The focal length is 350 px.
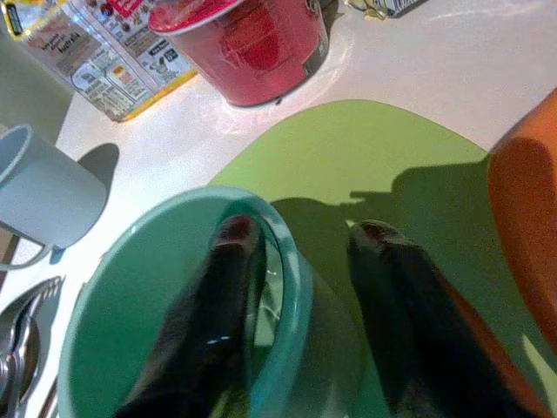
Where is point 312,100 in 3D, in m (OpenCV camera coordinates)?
(0.026, -0.076, 0.257)

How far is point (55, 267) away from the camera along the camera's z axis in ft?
0.983

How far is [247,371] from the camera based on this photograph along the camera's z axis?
7.3cm

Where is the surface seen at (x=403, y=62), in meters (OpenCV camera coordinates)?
(0.084, -0.095, 0.234)

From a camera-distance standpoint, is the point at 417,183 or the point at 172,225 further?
the point at 417,183

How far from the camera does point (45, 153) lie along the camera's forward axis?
0.935ft

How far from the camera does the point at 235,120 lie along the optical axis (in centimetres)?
29.1

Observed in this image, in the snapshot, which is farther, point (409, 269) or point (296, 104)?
point (296, 104)

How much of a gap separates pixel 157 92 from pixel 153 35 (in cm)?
5.9

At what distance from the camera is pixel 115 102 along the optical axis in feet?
1.199

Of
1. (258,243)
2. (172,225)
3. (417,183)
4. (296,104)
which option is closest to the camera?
(258,243)

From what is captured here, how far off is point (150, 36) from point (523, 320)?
1.149ft

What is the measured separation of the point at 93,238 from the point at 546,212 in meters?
0.305

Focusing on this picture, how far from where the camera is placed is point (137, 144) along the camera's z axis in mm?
348

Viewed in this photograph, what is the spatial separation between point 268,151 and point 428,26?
0.139 m

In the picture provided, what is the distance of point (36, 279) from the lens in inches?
11.98

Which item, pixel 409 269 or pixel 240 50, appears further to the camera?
pixel 240 50

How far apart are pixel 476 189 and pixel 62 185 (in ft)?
0.989

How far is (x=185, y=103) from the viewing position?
347 millimetres

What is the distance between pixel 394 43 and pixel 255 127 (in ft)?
0.382

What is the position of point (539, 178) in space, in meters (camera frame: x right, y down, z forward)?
(0.090, -0.009, 0.120)

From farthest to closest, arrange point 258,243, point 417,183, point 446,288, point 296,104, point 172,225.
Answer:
point 296,104 > point 417,183 > point 172,225 > point 258,243 > point 446,288

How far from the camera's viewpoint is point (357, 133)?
204mm
